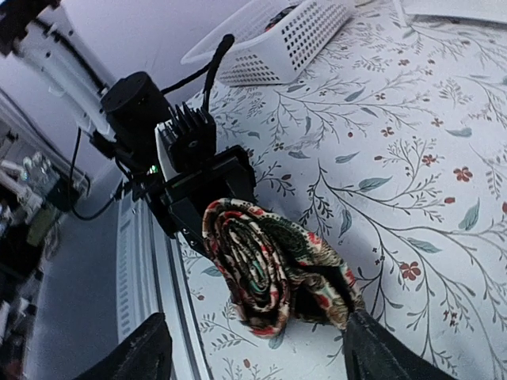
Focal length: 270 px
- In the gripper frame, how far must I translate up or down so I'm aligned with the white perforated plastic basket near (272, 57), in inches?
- 4.1in up
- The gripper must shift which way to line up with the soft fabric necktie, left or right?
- right
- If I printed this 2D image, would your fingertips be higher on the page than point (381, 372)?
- yes
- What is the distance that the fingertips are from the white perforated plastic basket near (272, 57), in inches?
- 13.9in
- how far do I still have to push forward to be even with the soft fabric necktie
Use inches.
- 2.6in
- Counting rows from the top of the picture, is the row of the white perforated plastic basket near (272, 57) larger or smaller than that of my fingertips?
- smaller
